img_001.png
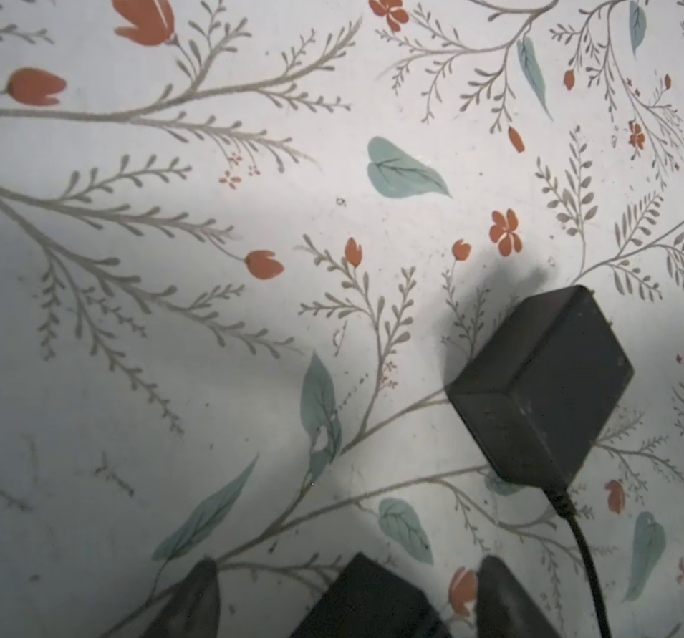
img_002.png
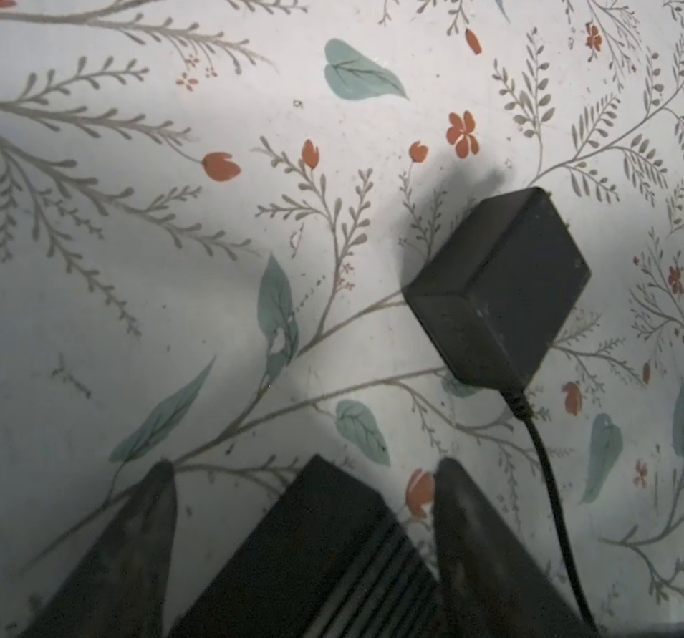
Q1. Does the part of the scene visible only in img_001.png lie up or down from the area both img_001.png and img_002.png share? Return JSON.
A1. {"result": "up"}

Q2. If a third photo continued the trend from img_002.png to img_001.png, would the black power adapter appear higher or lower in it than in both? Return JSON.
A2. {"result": "lower"}

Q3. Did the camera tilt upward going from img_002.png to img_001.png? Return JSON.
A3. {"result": "yes"}

